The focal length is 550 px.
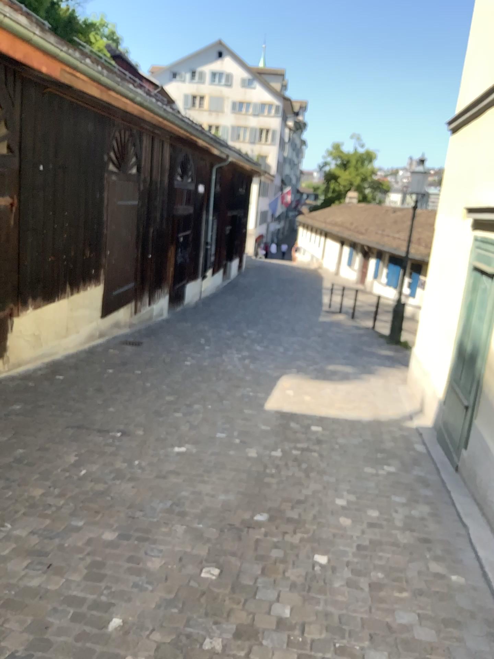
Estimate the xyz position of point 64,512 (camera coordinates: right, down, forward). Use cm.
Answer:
(-108, 108, 325)

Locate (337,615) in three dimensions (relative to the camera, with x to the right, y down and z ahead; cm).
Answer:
(40, 128, 247)

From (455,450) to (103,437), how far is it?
2909mm

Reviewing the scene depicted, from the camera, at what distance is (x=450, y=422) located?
4805 millimetres

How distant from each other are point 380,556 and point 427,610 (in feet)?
1.62

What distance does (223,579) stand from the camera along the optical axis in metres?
2.69

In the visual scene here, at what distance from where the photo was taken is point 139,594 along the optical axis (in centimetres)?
250

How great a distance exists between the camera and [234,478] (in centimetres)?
402

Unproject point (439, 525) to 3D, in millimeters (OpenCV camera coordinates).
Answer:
(1213, 1249, 3504)

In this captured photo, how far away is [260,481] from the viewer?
13.1 feet

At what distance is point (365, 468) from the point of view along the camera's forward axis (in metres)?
4.41

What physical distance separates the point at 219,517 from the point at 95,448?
4.76ft

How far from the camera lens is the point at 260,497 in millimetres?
3732

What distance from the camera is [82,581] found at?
101 inches

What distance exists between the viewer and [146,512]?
334cm
